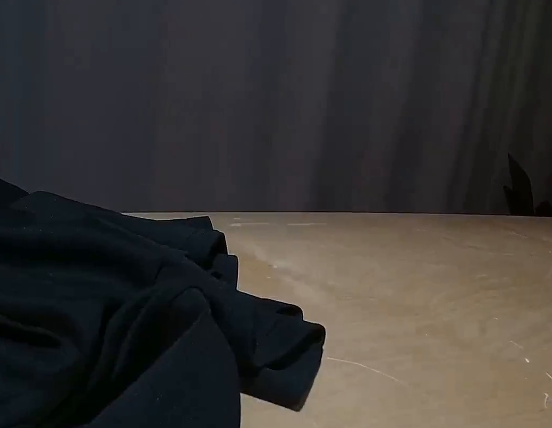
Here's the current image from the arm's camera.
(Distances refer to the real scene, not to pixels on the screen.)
Q: Distance of the point at <32, 362> relative to the point at <189, 308>? Tell me briefly.
A: Just about 6.4 cm.
Q: Distance of the point at <283, 147> from the lens? Tell me briefly.
A: Close to 117.0 cm.
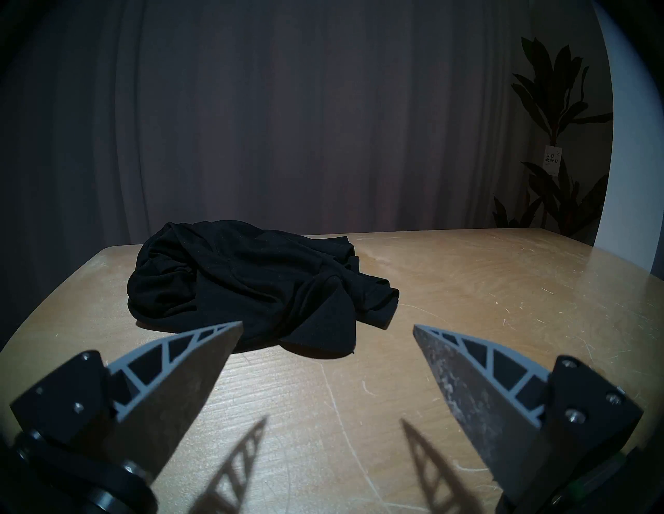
Q: Distance of the point at <477, 468> relative to the point at <391, 190>? Tell me briefly.
A: Just about 110.5 cm.
Q: Distance of the point at <493, 139> from the lens? Tell me briefly.
A: Close to 116.4 cm.
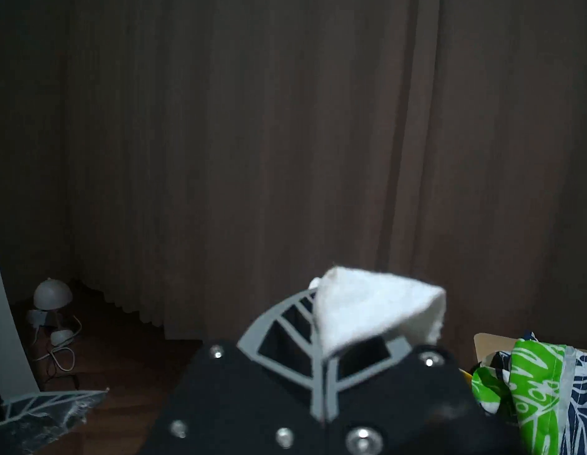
Q: Distance of the point at <269, 148> relative to the point at <579, 57>? Tell me briefly.
A: Just about 95.2 cm.
Q: Distance of the point at <266, 223> from the lens? Tell me briefly.
A: Close to 108.4 cm.
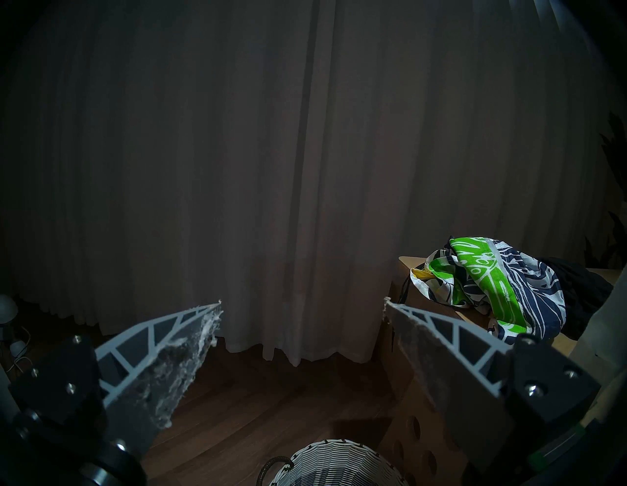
Q: Distance of the point at <188, 166> relative to the point at <343, 105>? Tell me briefly.
A: Just about 62.4 cm.
Q: Distance of the point at <146, 307> from the lens? Tell me briefly.
A: Close to 104.4 cm.
